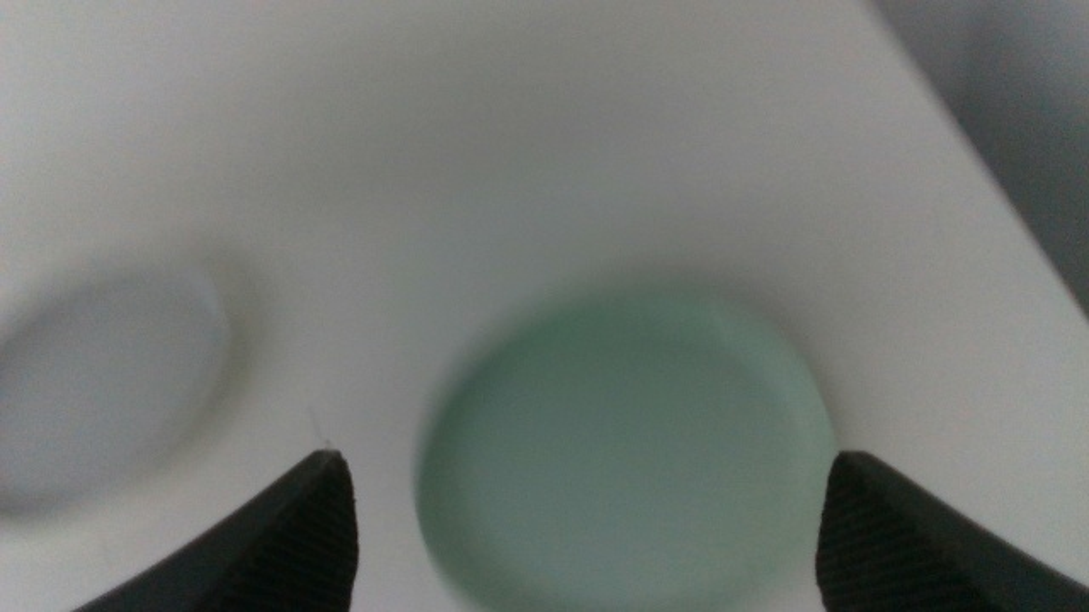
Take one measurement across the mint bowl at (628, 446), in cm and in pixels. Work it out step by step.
Real size: about 19.2 cm
Edge pixels: (421, 448), (836, 448)
Size in the image = 836 - 421 = 415 px
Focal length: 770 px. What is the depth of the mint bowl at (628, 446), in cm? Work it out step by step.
Depth = focal length * real size / size in the image = 770 * 19.2 / 415 = 35.6 cm
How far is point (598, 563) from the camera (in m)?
0.333
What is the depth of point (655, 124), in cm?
48.8
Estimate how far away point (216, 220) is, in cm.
53.9
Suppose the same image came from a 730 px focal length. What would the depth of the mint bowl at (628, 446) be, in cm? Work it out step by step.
Depth = focal length * real size / size in the image = 730 * 19.2 / 415 = 33.8 cm
